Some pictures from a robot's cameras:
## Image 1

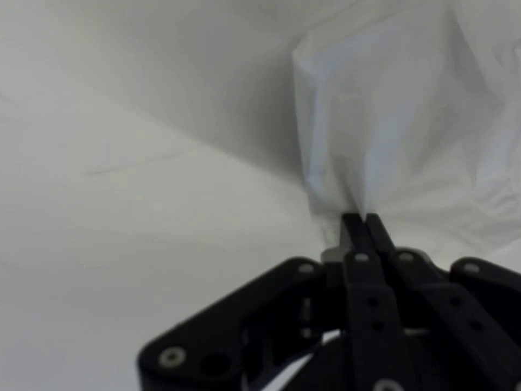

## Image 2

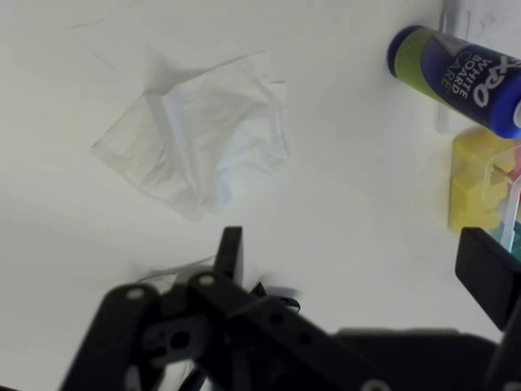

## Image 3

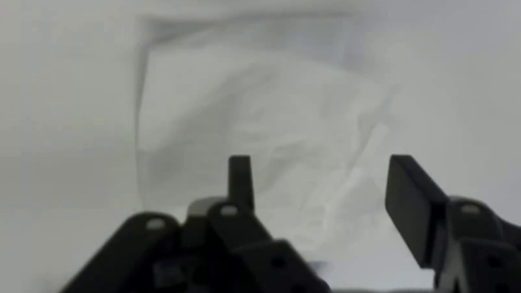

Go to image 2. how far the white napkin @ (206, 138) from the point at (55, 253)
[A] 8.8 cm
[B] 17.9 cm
B
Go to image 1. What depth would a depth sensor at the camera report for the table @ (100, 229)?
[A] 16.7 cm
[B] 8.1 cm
A
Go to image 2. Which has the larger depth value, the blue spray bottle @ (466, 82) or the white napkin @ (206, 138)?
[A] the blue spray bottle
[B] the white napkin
B
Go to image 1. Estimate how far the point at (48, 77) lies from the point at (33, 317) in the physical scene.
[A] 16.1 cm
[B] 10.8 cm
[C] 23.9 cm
B
